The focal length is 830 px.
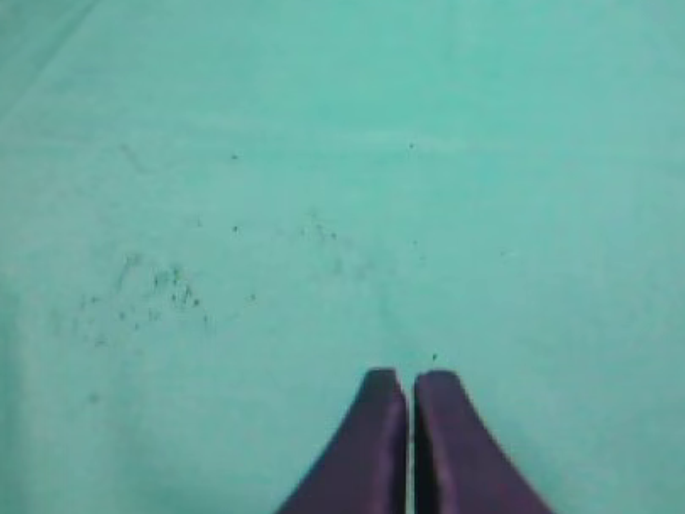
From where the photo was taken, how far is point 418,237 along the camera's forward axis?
34.0 centimetres

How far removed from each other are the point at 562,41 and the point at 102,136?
0.246 m

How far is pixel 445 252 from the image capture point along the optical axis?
0.331m

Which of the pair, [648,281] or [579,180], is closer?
[648,281]

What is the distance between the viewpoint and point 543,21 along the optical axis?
453 mm

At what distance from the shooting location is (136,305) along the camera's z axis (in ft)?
1.100

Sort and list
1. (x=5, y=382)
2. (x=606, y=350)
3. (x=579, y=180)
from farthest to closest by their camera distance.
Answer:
(x=579, y=180) > (x=5, y=382) > (x=606, y=350)

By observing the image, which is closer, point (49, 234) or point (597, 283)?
point (597, 283)

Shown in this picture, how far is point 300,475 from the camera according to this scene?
269 mm

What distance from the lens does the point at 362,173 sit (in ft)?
1.233

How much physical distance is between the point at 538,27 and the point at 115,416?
0.989 feet

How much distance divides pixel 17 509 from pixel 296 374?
0.094 m

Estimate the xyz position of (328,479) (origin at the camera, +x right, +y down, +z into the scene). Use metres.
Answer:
(-0.001, 0.022, 0.087)

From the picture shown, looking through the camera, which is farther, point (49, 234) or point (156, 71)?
point (156, 71)

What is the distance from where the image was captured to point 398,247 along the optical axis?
1.108 feet

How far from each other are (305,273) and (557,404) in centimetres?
11.4

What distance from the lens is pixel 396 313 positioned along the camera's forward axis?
31.1 cm

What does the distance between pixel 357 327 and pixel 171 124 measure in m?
0.177

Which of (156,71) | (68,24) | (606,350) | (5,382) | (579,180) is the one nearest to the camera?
(606,350)

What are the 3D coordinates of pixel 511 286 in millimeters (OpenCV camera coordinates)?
(64, 11, 313)

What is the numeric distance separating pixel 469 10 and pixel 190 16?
0.174 metres

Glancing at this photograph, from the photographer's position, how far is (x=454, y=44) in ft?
1.470

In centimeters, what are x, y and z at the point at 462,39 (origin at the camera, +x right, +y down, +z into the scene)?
(6.7, -12.1, 45.2)
